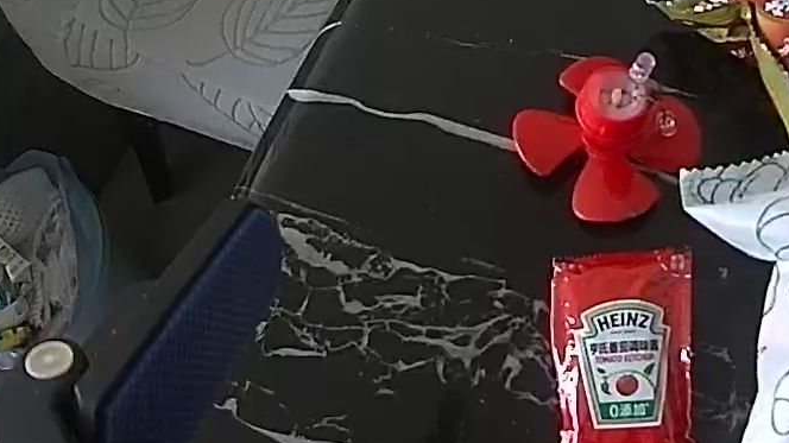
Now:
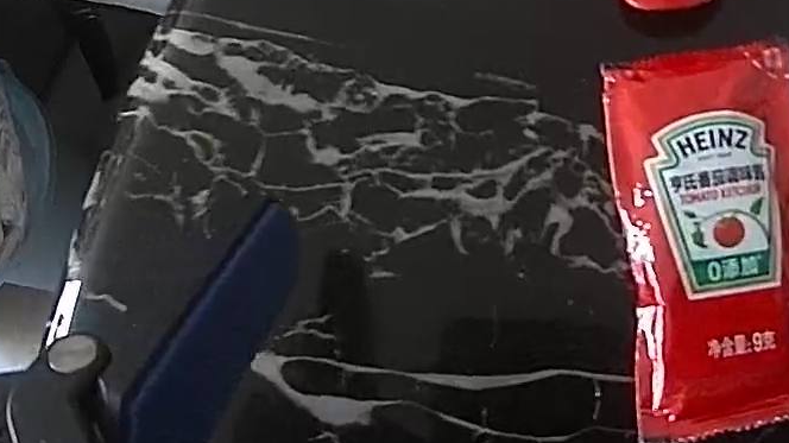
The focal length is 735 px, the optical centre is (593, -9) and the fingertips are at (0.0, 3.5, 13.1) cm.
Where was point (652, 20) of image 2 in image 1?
[595, 227]
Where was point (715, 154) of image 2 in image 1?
[623, 330]
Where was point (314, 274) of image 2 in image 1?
[338, 387]
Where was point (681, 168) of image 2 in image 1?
[598, 338]
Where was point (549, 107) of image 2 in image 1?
[513, 286]
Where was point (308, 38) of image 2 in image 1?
[344, 220]
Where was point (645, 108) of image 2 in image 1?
[578, 293]
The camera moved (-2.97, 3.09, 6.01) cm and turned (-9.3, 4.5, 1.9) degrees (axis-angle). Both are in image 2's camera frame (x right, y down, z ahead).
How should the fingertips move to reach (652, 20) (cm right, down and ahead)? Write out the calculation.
Same point in image 1: (595, 227)
Lens distortion: small
Without the rotation = (595, 227) rotated by (9.3, -4.5, -1.9) degrees = (544, 102)
Disparity in x = 544 - 652 = -108 px
Pixels from centre = 544 - 593 = -49 px
Depth = (focal length * move right - pixels from centre * move ahead) / disparity = (735 * (-2.97) - (-49) * 6.01) / (-108) = (-2182.95 - (-294.49)) / (-108) = -1888.46 / (-108) = 17.5 cm
Right of the camera = (x - centre x) * depth / focal length = (652 - 593) * 17.5 / 735 = 1.4 cm
Down from the camera = (y - centre y) * depth / focal length = (20 - (-9)) * 17.5 / 735 = 0.7 cm
Offset = (right, down, depth) - fingertips = (1.4, 0.7, 17.5) - (0.0, 3.5, 13.1) = (1.4, -2.8, 4.4) cm
Between the fingers? no
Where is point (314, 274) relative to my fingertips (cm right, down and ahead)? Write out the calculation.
Same point in image 1: (338, 387)
Lens distortion: too large to triangulate
Depth by eye ≈ 14.2 cm
Right of the camera ≈ -6.0 cm
Down from the camera ≈ 6.1 cm
Offset = (right, down, depth) - fingertips = (-6.0, 6.1, 14.2) - (0.0, 3.5, 13.1) = (-6.0, 2.6, 1.1) cm
Between the fingers? no
